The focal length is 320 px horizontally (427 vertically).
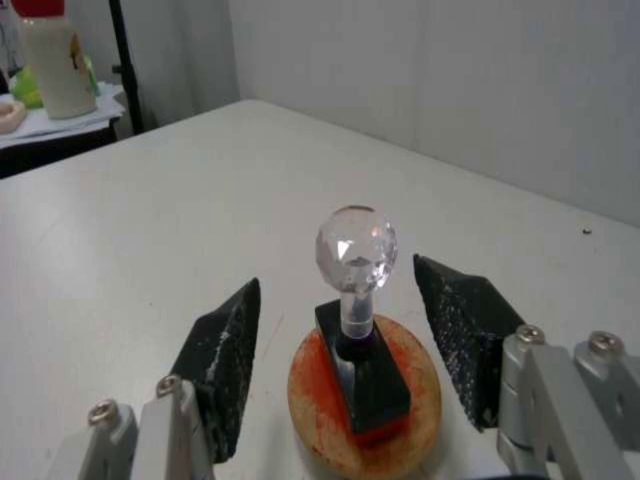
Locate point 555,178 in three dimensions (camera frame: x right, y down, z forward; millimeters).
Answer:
(205, -42, 279)

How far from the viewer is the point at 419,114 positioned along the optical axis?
13.61 inches

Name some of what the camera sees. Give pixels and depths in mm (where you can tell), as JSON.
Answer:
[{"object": "white bottle", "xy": [54, 59], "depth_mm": 646}, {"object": "stamp", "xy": [360, 347]}]

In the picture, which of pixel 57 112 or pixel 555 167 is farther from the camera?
pixel 57 112

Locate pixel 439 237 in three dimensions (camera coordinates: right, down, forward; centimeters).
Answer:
(9.7, -0.3, 26.4)

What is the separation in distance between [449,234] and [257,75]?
0.40 m

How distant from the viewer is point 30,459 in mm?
155

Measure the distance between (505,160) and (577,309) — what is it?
0.13 meters

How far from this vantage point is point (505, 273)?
0.23 meters

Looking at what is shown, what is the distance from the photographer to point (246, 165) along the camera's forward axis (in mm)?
364

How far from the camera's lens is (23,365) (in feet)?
0.63

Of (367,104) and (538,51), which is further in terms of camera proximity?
(367,104)

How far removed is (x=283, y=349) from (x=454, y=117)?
0.25 m

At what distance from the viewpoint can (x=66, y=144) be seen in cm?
62.7

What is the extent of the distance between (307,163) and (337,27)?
0.438 ft

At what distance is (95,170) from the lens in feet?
1.23

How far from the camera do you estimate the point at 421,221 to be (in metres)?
0.28

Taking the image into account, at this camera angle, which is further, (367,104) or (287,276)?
(367,104)
